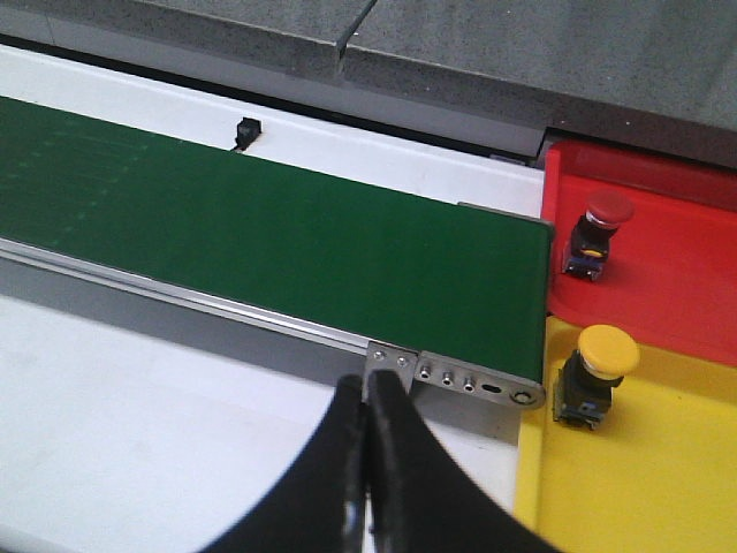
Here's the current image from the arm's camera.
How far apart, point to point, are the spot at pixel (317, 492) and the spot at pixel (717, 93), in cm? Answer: 64
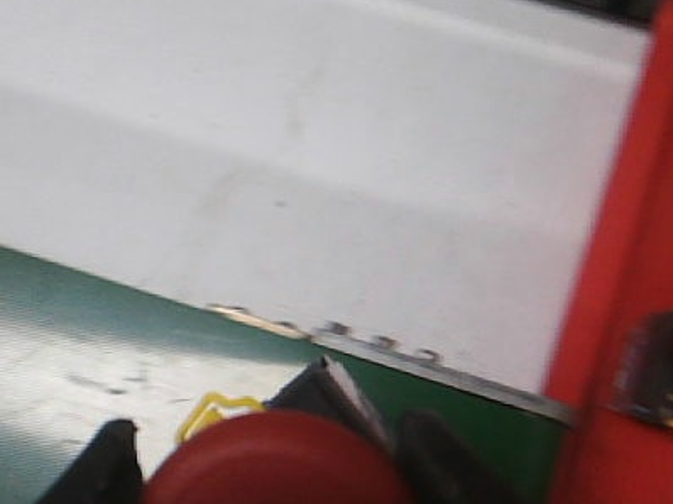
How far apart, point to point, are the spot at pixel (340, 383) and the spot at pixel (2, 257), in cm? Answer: 17
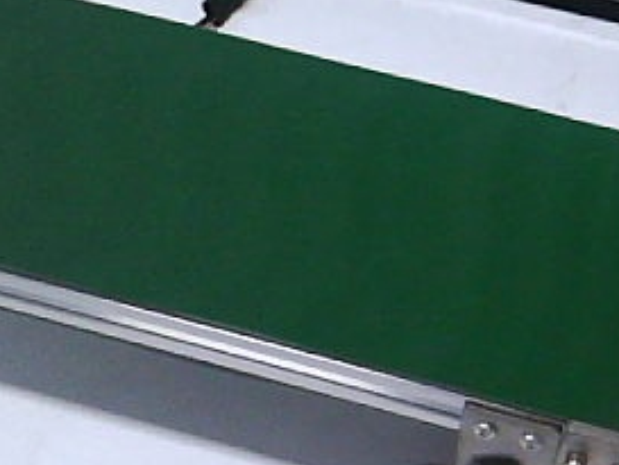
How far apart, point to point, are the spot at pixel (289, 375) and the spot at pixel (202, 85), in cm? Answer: 14
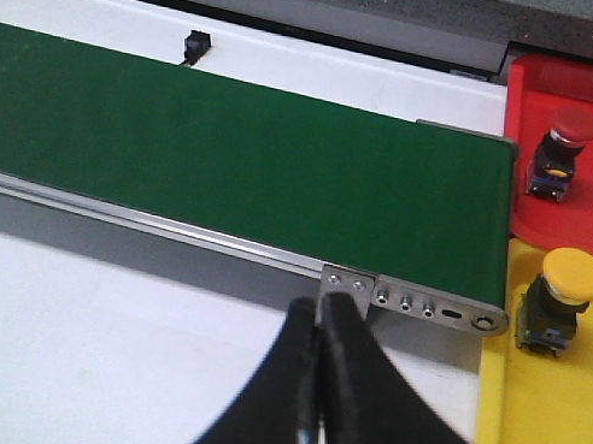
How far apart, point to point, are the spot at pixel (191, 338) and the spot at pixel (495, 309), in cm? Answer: 20
